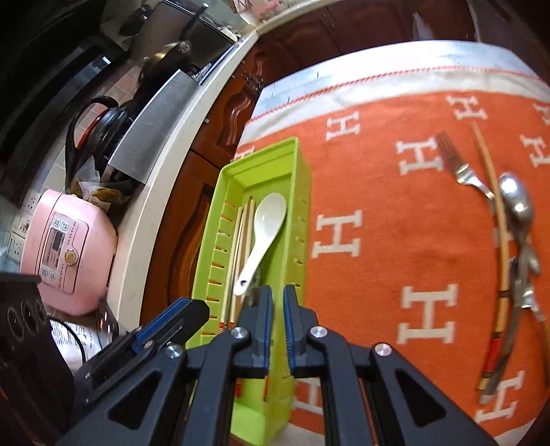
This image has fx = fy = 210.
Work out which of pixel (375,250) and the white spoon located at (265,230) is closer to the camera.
Pixel (375,250).
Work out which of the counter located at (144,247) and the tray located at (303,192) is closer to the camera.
The tray.
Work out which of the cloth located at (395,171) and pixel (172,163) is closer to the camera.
The cloth located at (395,171).
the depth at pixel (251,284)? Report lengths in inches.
About 8.0 in.
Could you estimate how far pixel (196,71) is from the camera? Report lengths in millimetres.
About 593 mm.
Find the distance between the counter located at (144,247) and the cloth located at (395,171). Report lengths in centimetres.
About 34.3 cm.
